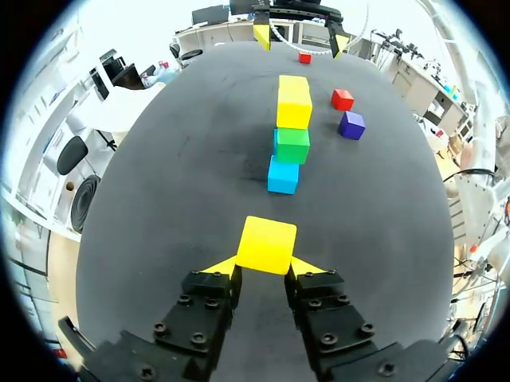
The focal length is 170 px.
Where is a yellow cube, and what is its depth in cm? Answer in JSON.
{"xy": [266, 244], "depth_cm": 9.5}
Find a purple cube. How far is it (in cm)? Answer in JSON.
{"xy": [351, 127], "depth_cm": 21.0}
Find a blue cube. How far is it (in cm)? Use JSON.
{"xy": [284, 174], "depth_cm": 16.7}
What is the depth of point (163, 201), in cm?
19.2
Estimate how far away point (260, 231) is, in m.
0.100
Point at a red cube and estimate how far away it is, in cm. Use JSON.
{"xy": [343, 99], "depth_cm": 23.8}
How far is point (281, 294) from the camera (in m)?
0.146
